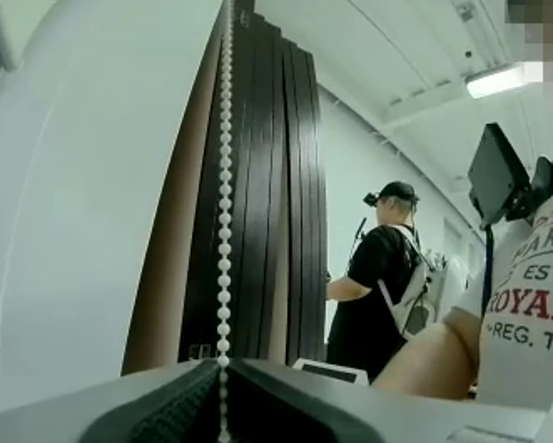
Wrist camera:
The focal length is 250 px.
Tell me which of the point at (76, 27) and the point at (301, 179) sits nearer to the lens.
Options: the point at (76, 27) | the point at (301, 179)
the point at (76, 27)
What is the depth value of the point at (69, 295)?
Options: 13.3 cm | 20.8 cm
20.8 cm
From the point at (301, 179), how far is the point at (281, 316)?
Options: 34.8 cm | 16.7 cm
34.8 cm
need distance the point at (189, 264) to the point at (430, 151)
Options: 618.6 cm | 194.4 cm | 346.8 cm
346.8 cm
What's the camera's distance to the point at (182, 144)?
Options: 83.8 cm | 181.6 cm | 38.6 cm
38.6 cm
What's the distance from my viewpoint to the point at (281, 316)?
Options: 35.2 cm | 58.4 cm
58.4 cm
If you measured from the camera, would the point at (430, 151) or the point at (189, 264) be closer?
Options: the point at (189, 264) | the point at (430, 151)
the point at (189, 264)
I need the actual distance from the point at (182, 144) to the point at (76, 27), not the on-screen one.
Options: 11.9 cm | 6.0 cm | 23.8 cm
23.8 cm
